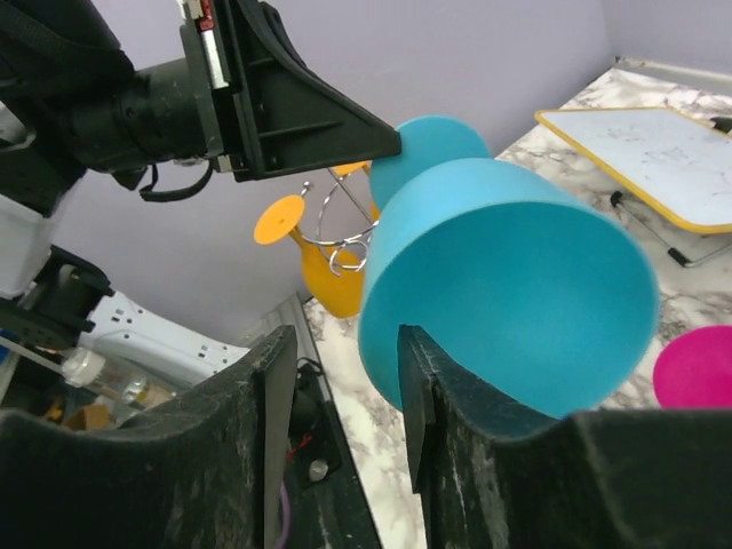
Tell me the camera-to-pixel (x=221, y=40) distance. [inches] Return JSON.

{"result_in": 9.1}

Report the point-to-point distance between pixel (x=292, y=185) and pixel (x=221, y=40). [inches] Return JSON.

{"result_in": 21.5}

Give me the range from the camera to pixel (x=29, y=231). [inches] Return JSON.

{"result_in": 14.2}

